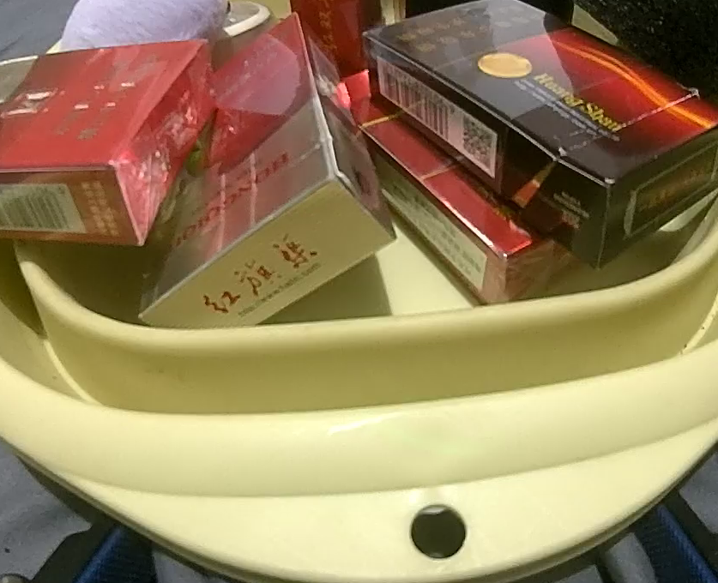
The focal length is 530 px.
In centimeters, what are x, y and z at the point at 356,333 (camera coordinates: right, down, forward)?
(0.0, 0.7, 8.7)

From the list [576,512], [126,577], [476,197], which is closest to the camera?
[576,512]

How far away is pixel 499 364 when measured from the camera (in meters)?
0.091

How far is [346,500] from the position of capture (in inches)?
2.63

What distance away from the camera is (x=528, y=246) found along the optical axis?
11.1 centimetres

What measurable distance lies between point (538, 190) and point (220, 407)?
7.7 cm

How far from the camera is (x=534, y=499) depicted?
6.5cm

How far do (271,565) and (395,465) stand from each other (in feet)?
0.073

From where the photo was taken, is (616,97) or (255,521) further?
(616,97)

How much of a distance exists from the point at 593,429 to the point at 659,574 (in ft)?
0.172

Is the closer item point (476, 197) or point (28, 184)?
point (28, 184)

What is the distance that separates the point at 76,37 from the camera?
135 millimetres

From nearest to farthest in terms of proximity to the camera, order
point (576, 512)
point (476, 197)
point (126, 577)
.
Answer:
point (576, 512), point (126, 577), point (476, 197)

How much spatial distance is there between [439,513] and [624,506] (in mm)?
27

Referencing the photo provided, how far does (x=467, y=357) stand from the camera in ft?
0.294

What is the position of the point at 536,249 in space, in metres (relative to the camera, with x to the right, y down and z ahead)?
(0.039, -0.010, 0.112)

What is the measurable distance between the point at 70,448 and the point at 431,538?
0.185ft

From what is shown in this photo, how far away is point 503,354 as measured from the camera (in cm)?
9.0

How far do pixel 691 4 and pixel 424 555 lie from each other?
13.8 centimetres

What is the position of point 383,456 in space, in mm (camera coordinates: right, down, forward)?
(3, 22, 67)

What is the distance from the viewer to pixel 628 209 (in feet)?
0.316

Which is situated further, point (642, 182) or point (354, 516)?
point (642, 182)

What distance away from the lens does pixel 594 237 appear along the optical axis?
9.8cm
